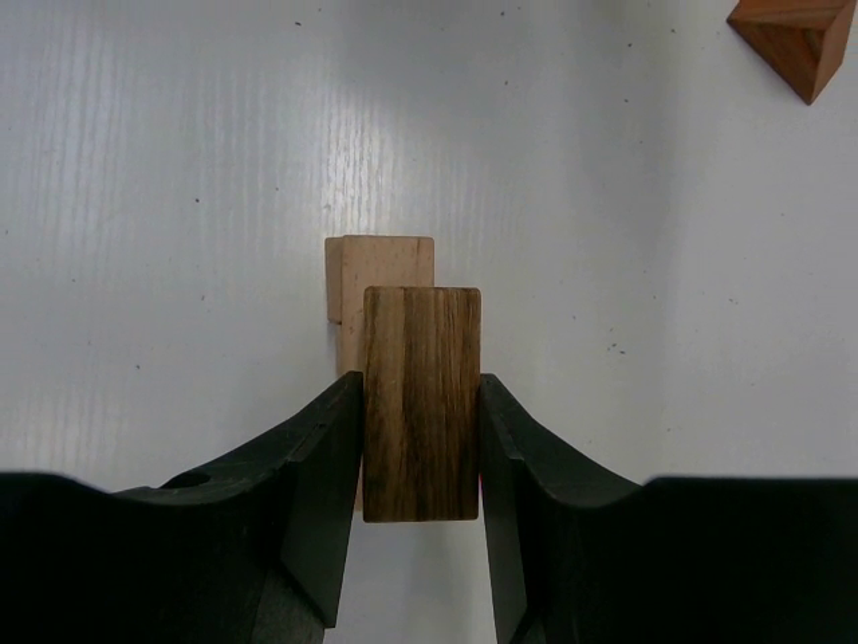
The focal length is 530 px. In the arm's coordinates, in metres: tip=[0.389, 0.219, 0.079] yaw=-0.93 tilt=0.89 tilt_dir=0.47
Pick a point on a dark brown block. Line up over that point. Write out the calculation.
Dark brown block: at (421, 332)
Going straight down, the gripper lands at: (420, 385)
Error right in the image: about -0.003 m
Error up in the image: about 0.016 m
Image right, in the arm's axes = (cos(yaw), sin(yaw)) = (cos(-0.93), sin(-0.93)) = (0.598, -0.802)
Image up, in the arm's axes = (-sin(yaw), cos(yaw)) = (0.802, 0.598)
Move = error right * image right + error up * image up = -0.003 * (0.598, -0.802) + 0.016 * (0.802, 0.598) = (0.011, 0.012) m
Goal = tip + move = (0.389, 0.219) + (0.011, 0.012) = (0.400, 0.231) m
Distance to move = sqrt(0.011^2 + 0.012^2) = 0.016 m
Lined up before the move (within 0.02 m)? 0.016 < 0.02, so yes
